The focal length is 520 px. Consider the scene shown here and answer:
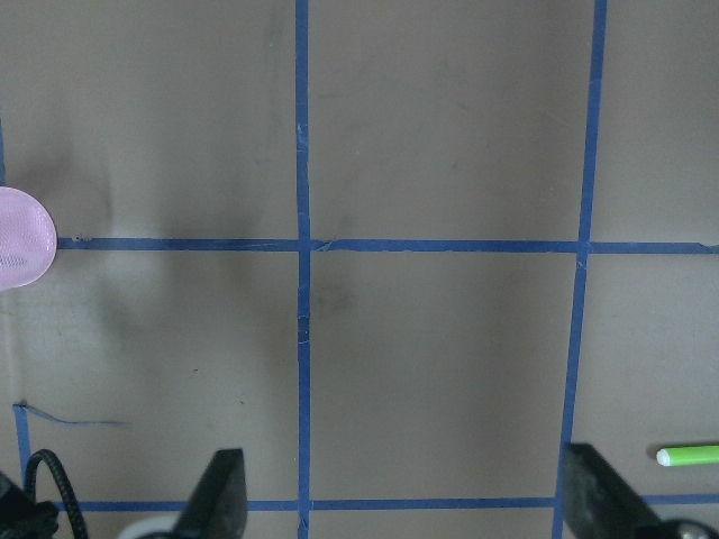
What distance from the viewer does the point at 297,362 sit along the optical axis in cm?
45.5

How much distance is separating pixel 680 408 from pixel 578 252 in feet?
0.588

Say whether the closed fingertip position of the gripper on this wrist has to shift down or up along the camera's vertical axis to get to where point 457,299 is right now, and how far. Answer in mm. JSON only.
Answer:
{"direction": "up", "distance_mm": 32}

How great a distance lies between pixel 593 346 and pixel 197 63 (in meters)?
0.410

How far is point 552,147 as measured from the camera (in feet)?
1.419

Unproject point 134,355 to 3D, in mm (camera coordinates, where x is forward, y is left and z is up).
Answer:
(449, 195, -74)

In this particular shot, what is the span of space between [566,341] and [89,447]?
17.02 inches

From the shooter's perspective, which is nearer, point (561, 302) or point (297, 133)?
point (297, 133)

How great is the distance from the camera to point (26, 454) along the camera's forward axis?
46.0 cm

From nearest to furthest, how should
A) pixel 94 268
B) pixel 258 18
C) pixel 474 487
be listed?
1. pixel 258 18
2. pixel 94 268
3. pixel 474 487

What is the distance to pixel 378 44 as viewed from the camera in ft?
1.359

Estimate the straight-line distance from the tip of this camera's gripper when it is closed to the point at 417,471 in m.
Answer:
0.343

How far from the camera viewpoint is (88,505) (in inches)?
18.53

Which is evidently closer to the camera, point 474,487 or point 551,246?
point 551,246

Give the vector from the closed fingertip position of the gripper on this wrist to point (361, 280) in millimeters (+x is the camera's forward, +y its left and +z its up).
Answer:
(285, 12, 49)

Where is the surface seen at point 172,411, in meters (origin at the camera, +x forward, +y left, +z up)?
(0.459, 0.166, -0.125)

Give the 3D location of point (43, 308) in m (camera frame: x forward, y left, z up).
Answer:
(0.438, 0.268, -0.033)

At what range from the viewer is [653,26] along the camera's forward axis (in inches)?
16.51

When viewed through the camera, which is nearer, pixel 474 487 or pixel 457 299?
pixel 457 299

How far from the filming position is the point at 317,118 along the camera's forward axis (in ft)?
1.384

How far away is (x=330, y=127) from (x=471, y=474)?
0.333 m

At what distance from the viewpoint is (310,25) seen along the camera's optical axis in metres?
0.410

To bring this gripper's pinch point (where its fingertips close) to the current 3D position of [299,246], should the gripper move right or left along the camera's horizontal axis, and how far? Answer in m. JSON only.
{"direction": "left", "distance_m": 0.064}

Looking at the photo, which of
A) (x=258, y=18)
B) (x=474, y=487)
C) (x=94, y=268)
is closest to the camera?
(x=258, y=18)

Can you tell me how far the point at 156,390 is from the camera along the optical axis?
455 millimetres

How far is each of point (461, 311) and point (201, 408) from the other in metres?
0.242

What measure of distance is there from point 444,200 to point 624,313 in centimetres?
19.0
